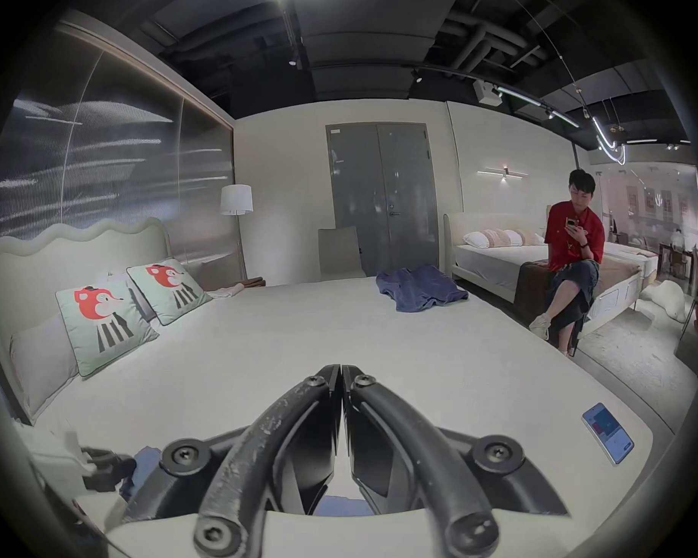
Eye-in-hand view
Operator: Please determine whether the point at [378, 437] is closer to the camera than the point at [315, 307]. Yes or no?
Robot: yes
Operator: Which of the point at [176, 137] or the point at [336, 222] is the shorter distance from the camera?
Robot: point at [176, 137]
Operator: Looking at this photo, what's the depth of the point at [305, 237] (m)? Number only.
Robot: 2.84
